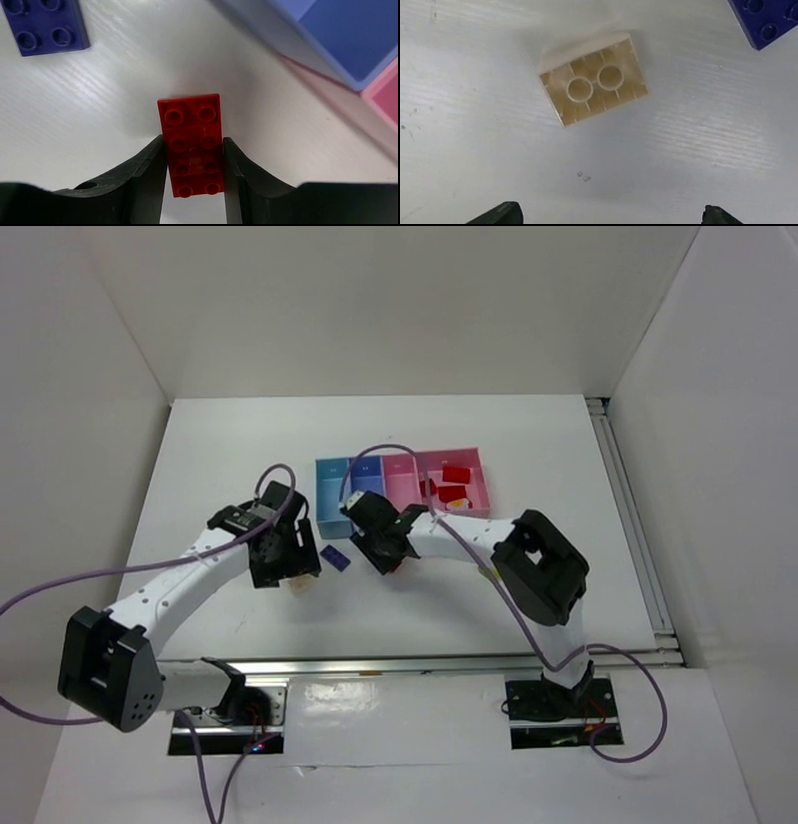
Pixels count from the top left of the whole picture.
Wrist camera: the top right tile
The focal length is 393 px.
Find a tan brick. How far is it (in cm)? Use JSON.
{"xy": [595, 78], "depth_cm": 18.7}
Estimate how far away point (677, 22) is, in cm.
19.7
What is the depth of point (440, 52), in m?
0.192
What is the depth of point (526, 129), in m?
0.219
